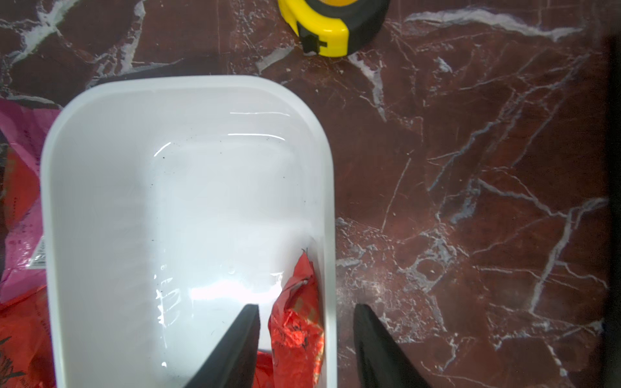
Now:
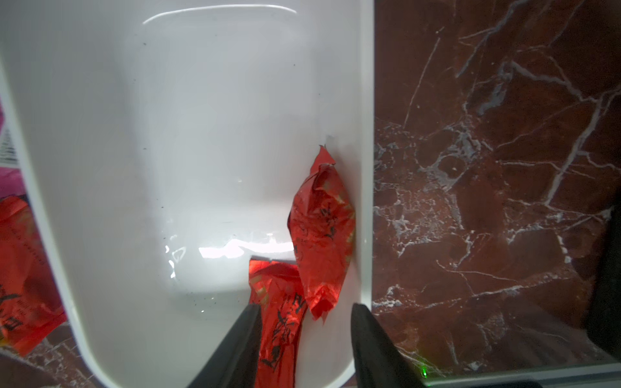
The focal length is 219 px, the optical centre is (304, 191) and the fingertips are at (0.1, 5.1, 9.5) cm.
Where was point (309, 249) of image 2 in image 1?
[285, 356]
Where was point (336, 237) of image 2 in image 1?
[308, 349]
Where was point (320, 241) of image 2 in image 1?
[295, 349]
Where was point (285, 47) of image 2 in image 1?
[276, 165]
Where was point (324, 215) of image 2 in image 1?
[297, 330]
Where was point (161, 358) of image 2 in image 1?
out of view
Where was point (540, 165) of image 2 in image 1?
[519, 272]
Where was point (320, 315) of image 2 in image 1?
out of view
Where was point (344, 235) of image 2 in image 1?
[314, 350]
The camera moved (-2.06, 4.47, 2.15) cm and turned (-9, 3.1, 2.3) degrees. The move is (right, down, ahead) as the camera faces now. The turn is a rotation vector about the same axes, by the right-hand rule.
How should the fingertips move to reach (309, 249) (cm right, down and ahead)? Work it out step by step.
Same point in image 1: (285, 356)
Lens distortion: small, but non-square pixels can throw off triangulation
Depth ~ 13.4 cm
Right of the camera = (x - centre x) * depth / focal length = (309 - 304) * 13.4 / 219 = 0.3 cm
Down from the camera = (y - centre y) * depth / focal length = (249 - 191) * 13.4 / 219 = 3.5 cm
From the fingertips = (right, down, depth) - fingertips = (0.3, 3.5, 13.4) - (0.1, 5.1, 9.5) = (0.2, -1.6, 3.9) cm
Would the fingertips close on that exact spot? no
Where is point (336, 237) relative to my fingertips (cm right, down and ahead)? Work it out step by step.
Same point in image 1: (308, 349)
Lens distortion: small, but non-square pixels can throw off triangulation
Depth ~ 12.4 cm
Right of the camera = (x - centre x) * depth / focal length = (336 - 304) * 12.4 / 219 = 1.8 cm
Down from the camera = (y - centre y) * depth / focal length = (237 - 191) * 12.4 / 219 = 2.6 cm
From the fingertips = (right, down, depth) - fingertips = (1.8, 2.6, 12.4) - (0.1, 5.1, 9.5) = (1.7, -2.5, 2.9) cm
Would the fingertips close on that exact spot? no
